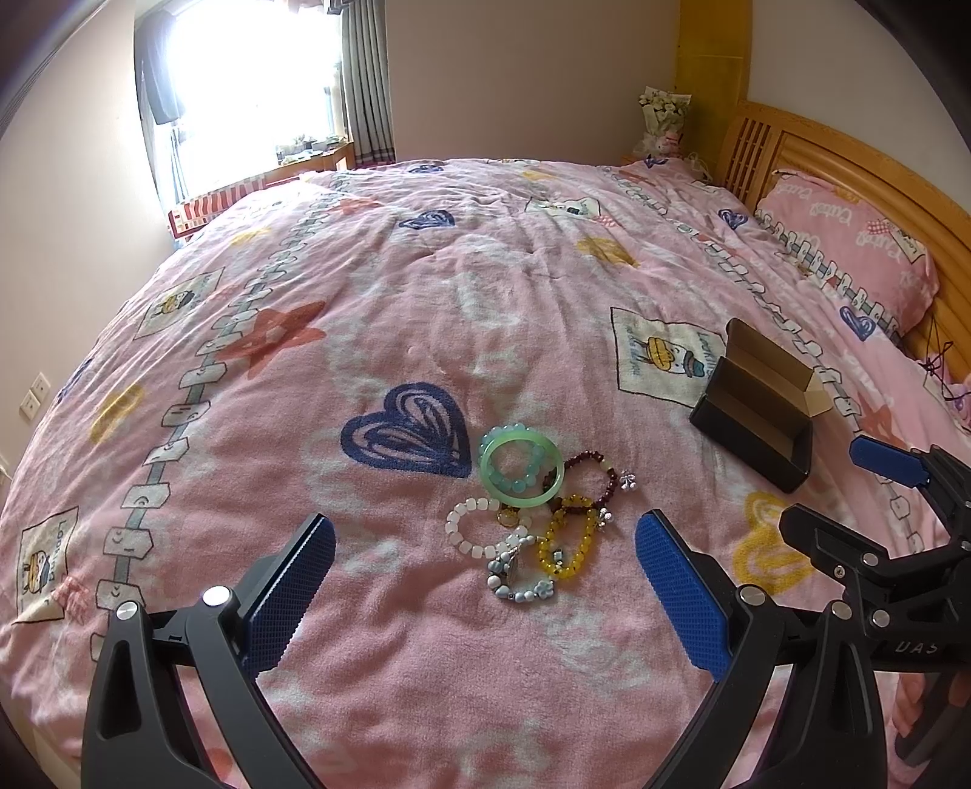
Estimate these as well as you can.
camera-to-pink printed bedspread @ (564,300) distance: 505 mm
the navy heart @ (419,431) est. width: 117 mm
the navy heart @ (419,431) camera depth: 354 mm
